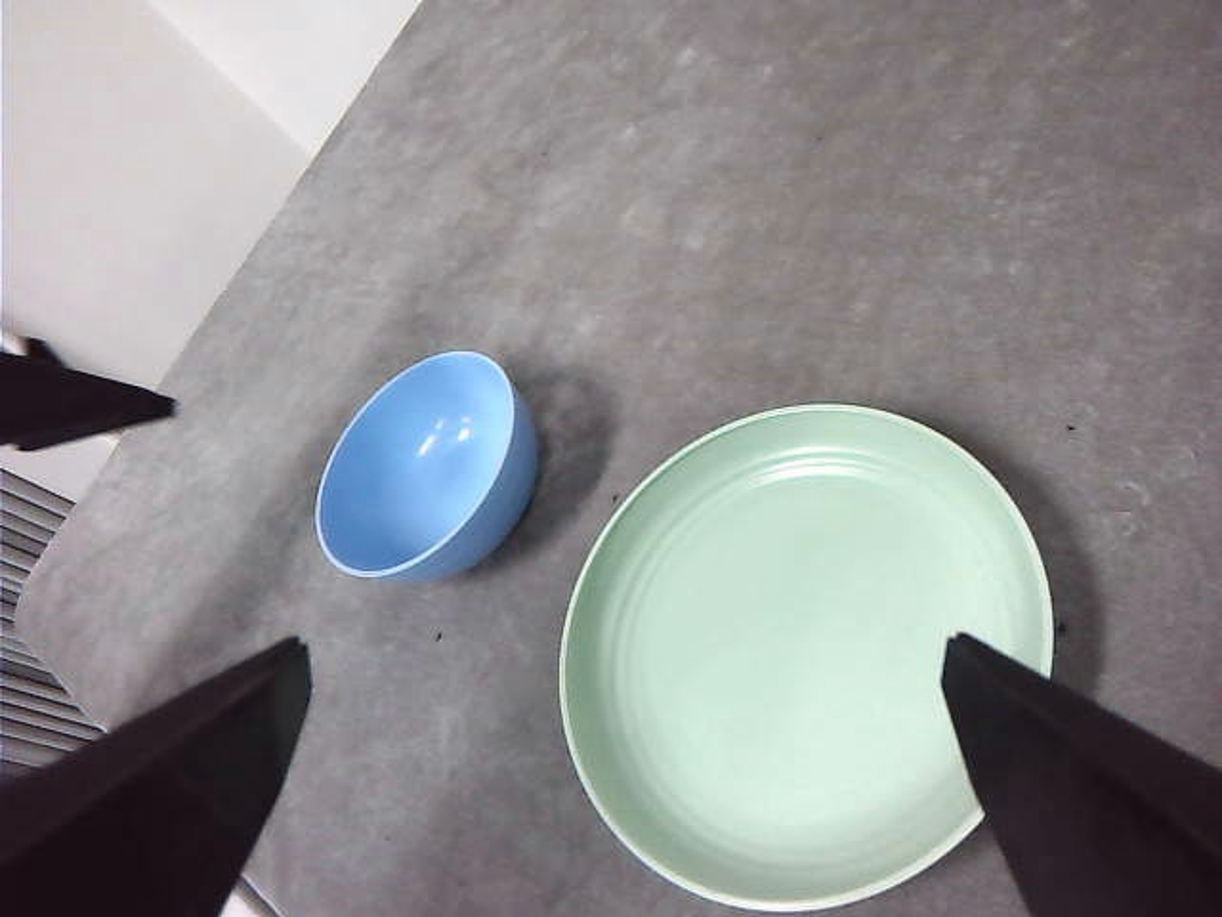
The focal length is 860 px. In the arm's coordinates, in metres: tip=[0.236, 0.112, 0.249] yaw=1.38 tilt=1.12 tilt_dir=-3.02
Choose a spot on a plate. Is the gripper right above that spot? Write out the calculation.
Plate: pixel (774, 593)
Spot straight below the gripper: below the image
Gap right in the image ≈ -0.059 m
Gap up in the image ≈ 0.128 m
Image right, in the arm's axes = (cos(yaw), sin(yaw)) = (cos(1.38), sin(1.38)) = (0.190, 0.982)
Image up, in the arm's axes = (-sin(yaw), cos(yaw)) = (-0.982, 0.190)
Move = gap right × image right + gap up × image up = -0.059 × (0.190, 0.982) + 0.128 × (-0.982, 0.190) = (-0.137, -0.034) m
New position = tip + move = (0.236, 0.112) + (-0.137, -0.034) = (0.099, 0.078) m
Length of the move = √((-0.137)² + (-0.034)²) = 0.141 m
Lined up (within 0.02 m)? 0.141 ≥ 0.02, so no
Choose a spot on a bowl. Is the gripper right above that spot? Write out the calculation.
Bowl: pixel (430, 472)
Spot straight below the gripper: below the image
Gap right in the image ≈ -0.256 m
Gap up in the image ≈ 0.252 m
Image right, in the arm's axes = (cos(yaw), sin(yaw)) = (cos(1.38), sin(1.38)) = (0.190, 0.982)
Image up, in the arm's axes = (-sin(yaw), cos(yaw)) = (-0.982, 0.190)
Move = gap right × image right + gap up × image up = -0.256 × (0.190, 0.982) + 0.252 × (-0.982, 0.190) = (-0.296, -0.204) m
New position = tip + move = (0.236, 0.112) + (-0.296, -0.204) = (-0.060, -0.092) m
Length of the move = √((-0.296)² + (-0.204)²) = 0.359 m
Lined up (within 0.02 m)? 0.359 ≥ 0.02, so no
